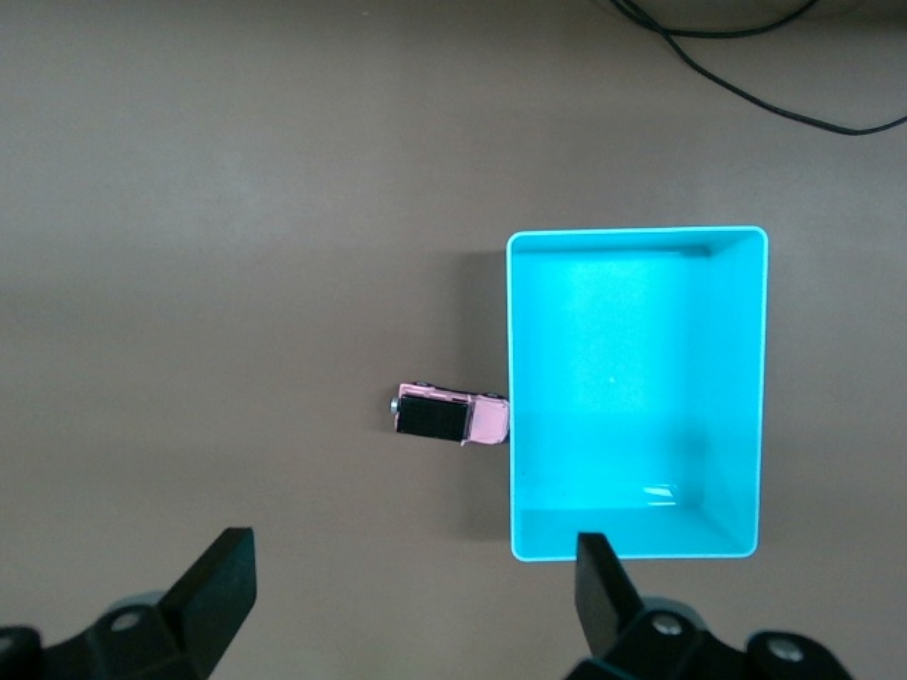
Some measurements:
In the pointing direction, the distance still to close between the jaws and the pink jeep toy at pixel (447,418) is 16.2 in.
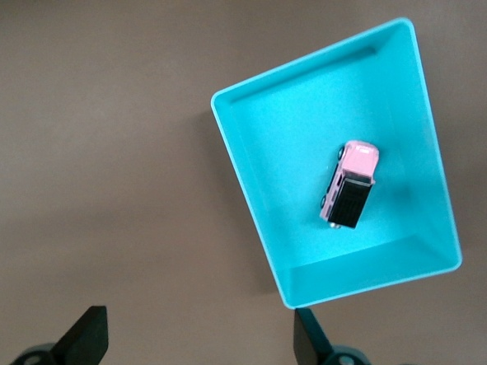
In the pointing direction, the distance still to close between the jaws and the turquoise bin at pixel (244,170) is 12.2 in.
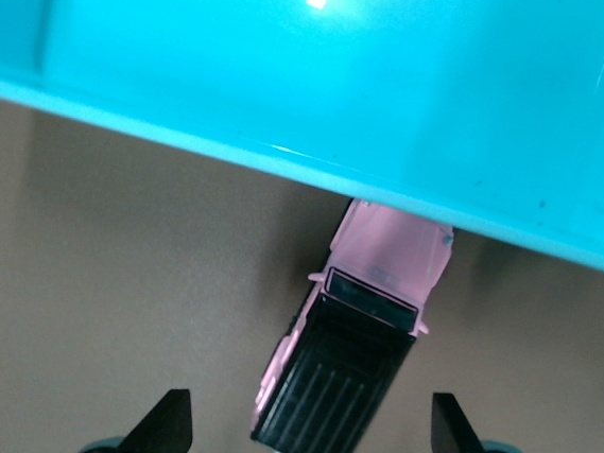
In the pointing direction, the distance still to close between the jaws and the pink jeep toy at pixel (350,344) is 0.3 in.
